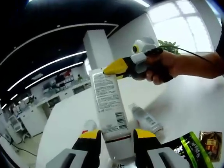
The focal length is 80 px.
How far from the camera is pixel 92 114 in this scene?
0.947 feet

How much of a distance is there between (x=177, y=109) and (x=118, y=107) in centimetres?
16.1

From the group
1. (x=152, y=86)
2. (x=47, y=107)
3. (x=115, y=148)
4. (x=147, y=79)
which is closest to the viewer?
(x=115, y=148)

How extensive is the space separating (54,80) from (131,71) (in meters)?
5.335

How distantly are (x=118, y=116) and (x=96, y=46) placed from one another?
3.000 meters

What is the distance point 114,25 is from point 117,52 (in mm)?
1358

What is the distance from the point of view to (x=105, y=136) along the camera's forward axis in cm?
10.8

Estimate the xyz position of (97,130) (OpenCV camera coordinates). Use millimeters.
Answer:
(-20, 62, 96)

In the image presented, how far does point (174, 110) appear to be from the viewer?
0.159 m

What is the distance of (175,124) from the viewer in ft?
0.388

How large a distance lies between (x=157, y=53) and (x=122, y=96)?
0.264 metres

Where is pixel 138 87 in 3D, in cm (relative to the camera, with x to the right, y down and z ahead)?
(14.6, 1.6, 43.7)

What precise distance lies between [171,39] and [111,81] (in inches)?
105.15

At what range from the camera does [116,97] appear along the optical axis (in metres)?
0.143

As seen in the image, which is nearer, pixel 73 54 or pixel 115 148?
pixel 115 148

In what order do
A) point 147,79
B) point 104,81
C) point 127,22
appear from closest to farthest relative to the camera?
1. point 104,81
2. point 147,79
3. point 127,22

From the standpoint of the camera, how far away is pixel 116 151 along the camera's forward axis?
99 mm

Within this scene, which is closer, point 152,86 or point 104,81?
point 104,81

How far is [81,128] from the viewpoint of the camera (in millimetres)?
216

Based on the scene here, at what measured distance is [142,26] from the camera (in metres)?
2.261

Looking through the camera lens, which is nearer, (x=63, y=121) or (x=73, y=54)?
(x=63, y=121)

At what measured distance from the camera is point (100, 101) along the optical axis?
137 mm

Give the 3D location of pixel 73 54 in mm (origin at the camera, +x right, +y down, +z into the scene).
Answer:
(-2285, -1781, 4340)
